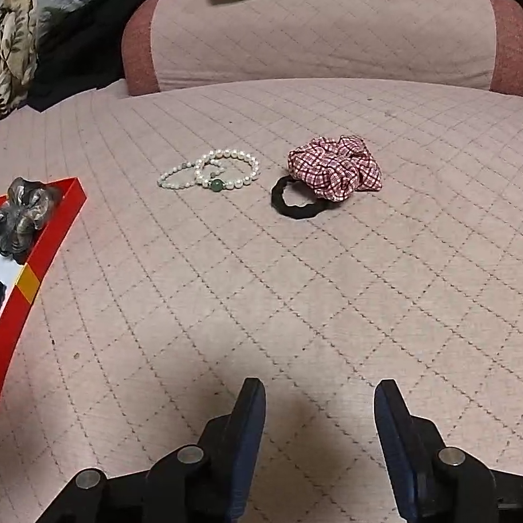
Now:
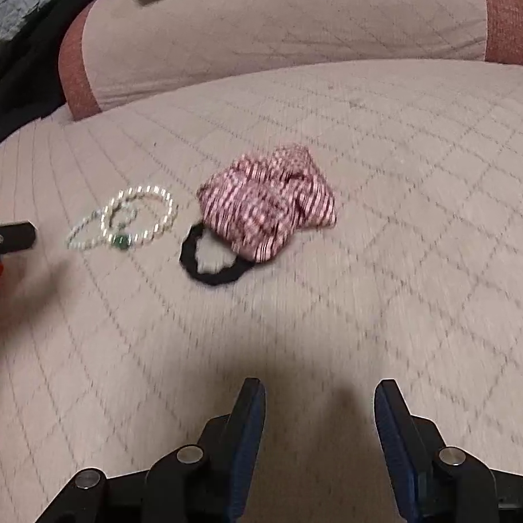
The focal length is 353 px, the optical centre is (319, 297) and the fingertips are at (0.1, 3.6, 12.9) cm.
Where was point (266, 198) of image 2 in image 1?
[341, 164]
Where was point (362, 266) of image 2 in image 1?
[399, 215]
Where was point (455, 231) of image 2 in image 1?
[458, 203]
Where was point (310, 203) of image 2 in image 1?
[367, 173]
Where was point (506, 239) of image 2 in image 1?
[492, 211]
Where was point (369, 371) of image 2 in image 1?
[405, 272]
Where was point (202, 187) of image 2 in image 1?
[294, 152]
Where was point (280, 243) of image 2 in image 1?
[347, 195]
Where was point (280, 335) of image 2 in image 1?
[348, 249]
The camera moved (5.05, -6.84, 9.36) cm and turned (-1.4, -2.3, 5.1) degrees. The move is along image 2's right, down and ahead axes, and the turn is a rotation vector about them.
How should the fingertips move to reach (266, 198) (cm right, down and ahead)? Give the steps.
Match in image 1: (341, 164)
Lens distortion: small
Without the rotation = (341, 164) rotated by (1.4, 2.3, -5.1) degrees = (343, 152)
Disparity in x = 343 - 266 = 77 px
Pixels from centre = 343 - 319 = 24 px
Depth = (focal length × move right - pixels from centre × move ahead) / disparity = (353 × 5.05 - 24 × 9.36) / 77 = (1782.65 - 224.64) / 77 = 1558.01 / 77 = 20.2 cm
Right of the camera ≈ -3.1 cm
Down from the camera ≈ -5.9 cm
Offset = (right, down, depth) - fingertips = (-3.1, -5.9, 20.2) - (0.1, 3.6, 12.9) = (-3.2, -9.5, 7.3) cm
Would closing now pinch that exact spot? no
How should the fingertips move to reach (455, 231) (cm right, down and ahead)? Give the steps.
Match in image 1: (458, 203)
Lens distortion: too large to triangulate
Depth by eye ≈ 20.7 cm
Right of the camera ≈ 8.5 cm
Down from the camera ≈ -4.1 cm
Offset = (right, down, depth) - fingertips = (8.5, -4.1, 20.7) - (0.1, 3.6, 12.9) = (8.4, -7.7, 7.8) cm
Would closing now pinch that exact spot? no
